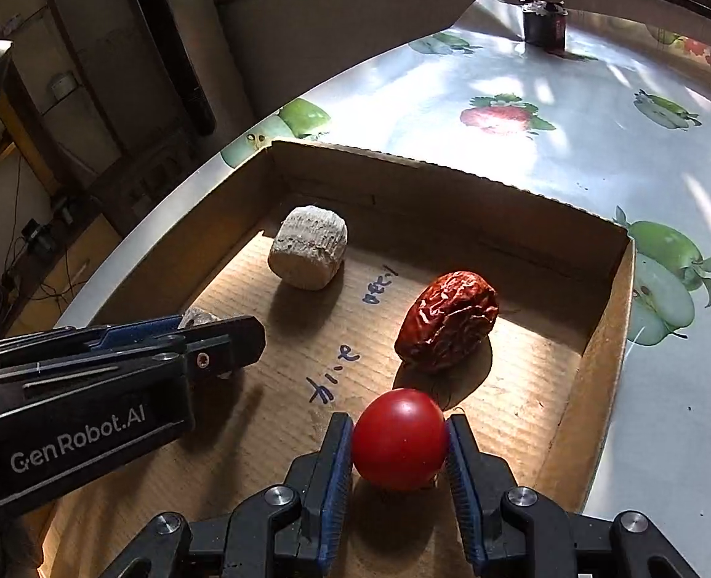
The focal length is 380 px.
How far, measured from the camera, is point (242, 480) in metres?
0.130

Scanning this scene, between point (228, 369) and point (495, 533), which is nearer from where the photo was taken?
point (495, 533)

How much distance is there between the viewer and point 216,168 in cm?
24.3

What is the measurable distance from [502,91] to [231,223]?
26.3 cm

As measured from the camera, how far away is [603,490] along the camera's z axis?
0.330 feet

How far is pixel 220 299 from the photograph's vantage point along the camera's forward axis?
0.634 feet

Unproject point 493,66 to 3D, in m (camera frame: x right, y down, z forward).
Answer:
(0.142, -0.249, 0.343)

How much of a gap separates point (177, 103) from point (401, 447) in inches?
75.93

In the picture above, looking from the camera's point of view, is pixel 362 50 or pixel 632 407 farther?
pixel 362 50

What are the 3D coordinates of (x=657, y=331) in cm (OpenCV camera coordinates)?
(13.8, 1.6, 13.2)

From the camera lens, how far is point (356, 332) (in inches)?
6.34

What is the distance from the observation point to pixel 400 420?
0.345 feet

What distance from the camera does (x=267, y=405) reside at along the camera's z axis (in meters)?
0.148

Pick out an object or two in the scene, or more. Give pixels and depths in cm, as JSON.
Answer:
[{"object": "date", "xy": [447, 319], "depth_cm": 12.9}, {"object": "red tomato", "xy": [398, 439], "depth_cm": 10.2}, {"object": "ridged chunk", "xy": [308, 256], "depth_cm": 16.0}, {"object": "box", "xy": [604, 332], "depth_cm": 11.5}]

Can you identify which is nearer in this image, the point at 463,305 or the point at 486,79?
the point at 463,305

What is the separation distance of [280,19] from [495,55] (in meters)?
1.412

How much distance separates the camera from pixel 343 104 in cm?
29.4

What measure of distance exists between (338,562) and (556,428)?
0.094 meters
